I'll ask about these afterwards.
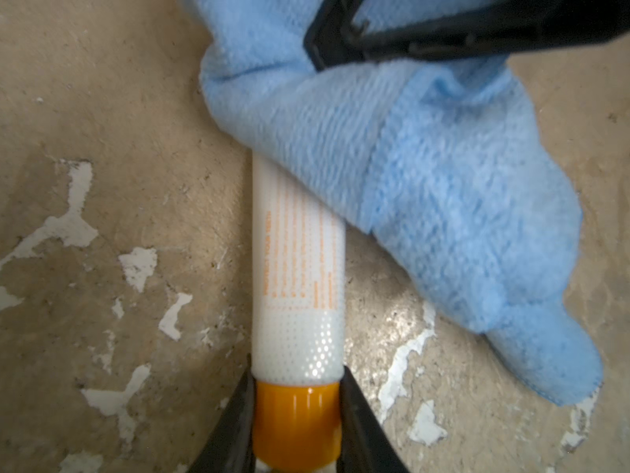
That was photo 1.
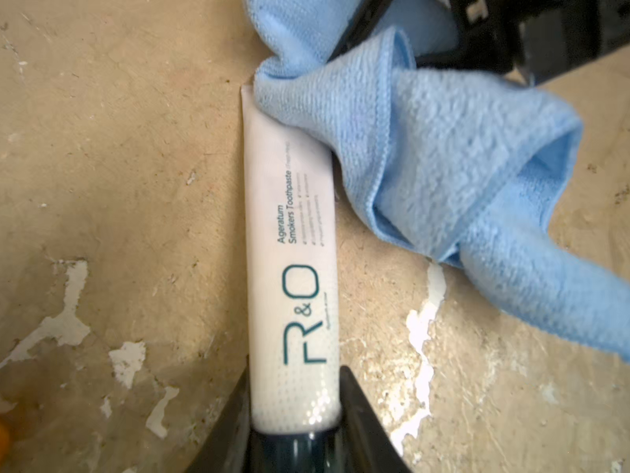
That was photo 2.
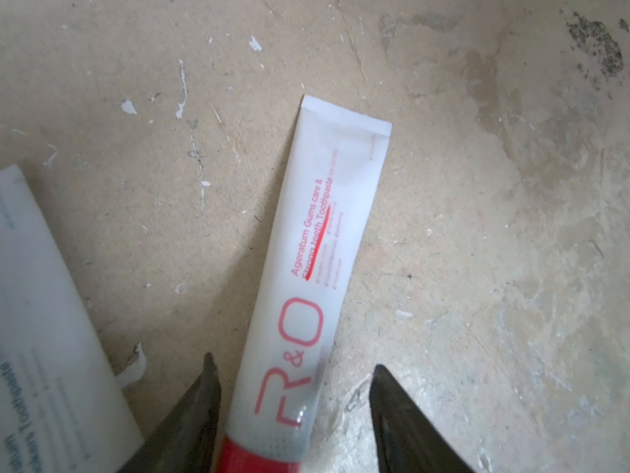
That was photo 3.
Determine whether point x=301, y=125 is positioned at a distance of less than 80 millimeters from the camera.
no
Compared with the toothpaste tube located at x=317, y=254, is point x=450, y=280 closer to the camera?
no
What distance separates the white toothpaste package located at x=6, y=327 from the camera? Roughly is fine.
approx. 80 millimeters
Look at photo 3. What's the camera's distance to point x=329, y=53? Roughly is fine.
approx. 152 millimeters
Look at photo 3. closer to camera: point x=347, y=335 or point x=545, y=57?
point x=347, y=335
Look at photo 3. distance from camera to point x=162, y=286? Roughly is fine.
approx. 106 millimeters
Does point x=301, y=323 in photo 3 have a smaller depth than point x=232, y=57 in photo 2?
yes
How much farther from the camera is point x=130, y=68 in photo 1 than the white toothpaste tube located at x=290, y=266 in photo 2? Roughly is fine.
22 millimeters
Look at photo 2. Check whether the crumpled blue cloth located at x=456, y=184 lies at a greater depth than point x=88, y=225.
no
